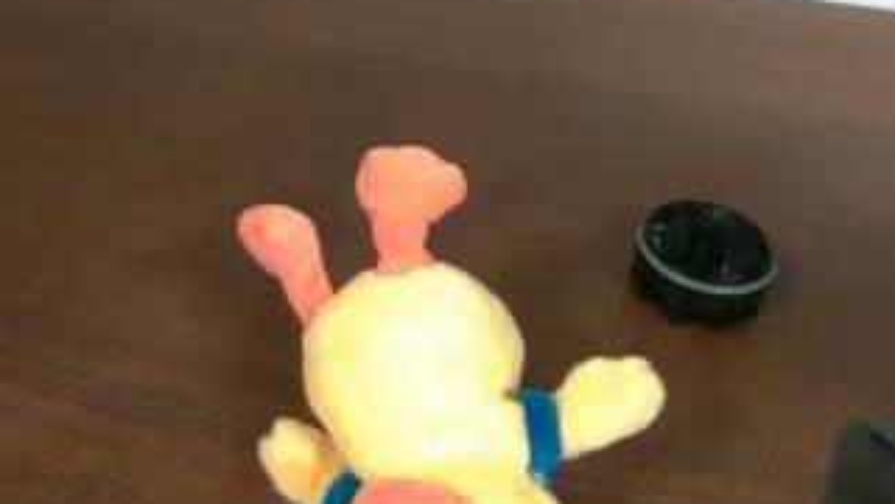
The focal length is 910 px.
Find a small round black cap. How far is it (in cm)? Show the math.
Location: (700, 270)
Endpoints: (636, 251), (774, 276)
Span in pixels = sqrt((774 - 636)^2 + (276 - 251)^2) = 140 px
True span: about 5.1 cm
Distance from the camera = focal length * true span / span in pixels = 910 * 5.1 / 140 = 33.1 cm
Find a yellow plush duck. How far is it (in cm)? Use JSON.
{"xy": [420, 480], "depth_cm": 22.7}
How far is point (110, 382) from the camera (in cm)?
31.5
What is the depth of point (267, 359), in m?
0.326
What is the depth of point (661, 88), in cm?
49.2
